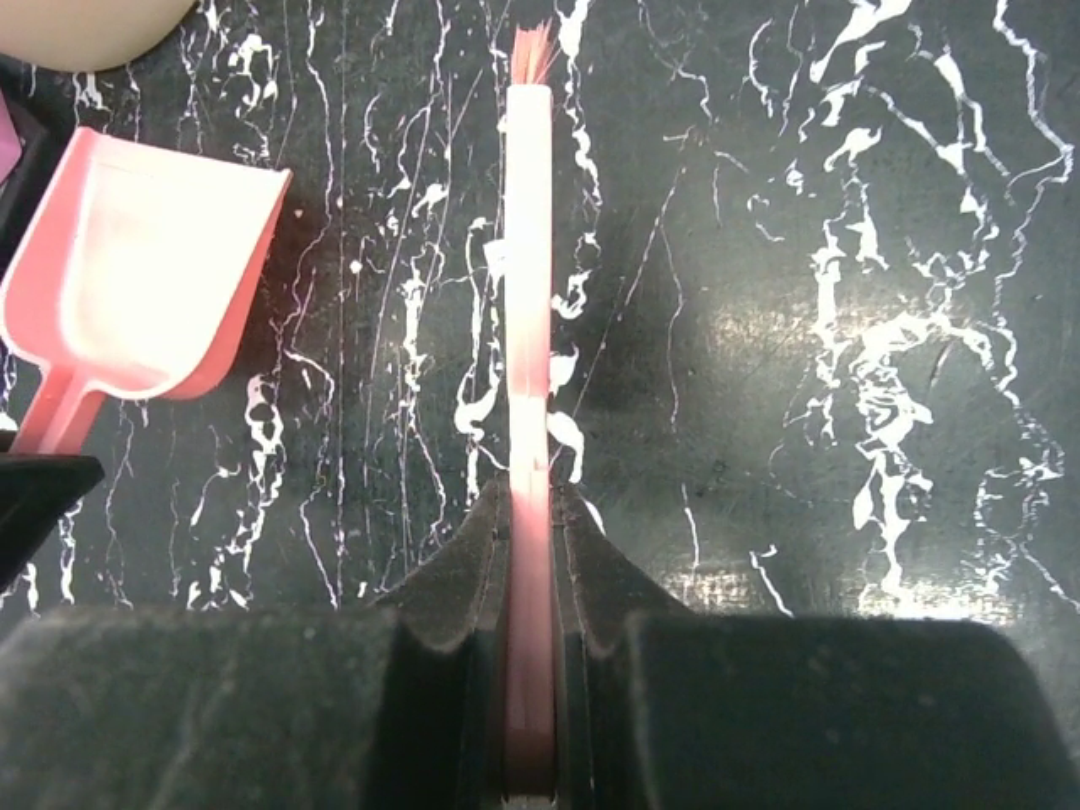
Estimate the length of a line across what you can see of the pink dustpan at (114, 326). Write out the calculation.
Physical size ≈ 15.9 cm
Opposite edges: (76, 450), (170, 152)
Size in the image = √((170 - 76)² + (450 - 152)²) = 312 px
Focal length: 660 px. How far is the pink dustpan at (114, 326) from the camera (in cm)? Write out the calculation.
Distance from the camera = focal length × physical size / size in the image = 660 × 15.9 / 312 = 33.6 cm
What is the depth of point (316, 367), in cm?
34.9
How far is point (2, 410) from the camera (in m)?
0.44
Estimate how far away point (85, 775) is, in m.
0.03
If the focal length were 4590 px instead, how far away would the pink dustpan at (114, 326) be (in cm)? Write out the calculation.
Distance from the camera = focal length × physical size / size in the image = 4590 × 15.9 / 312 = 233.9 cm
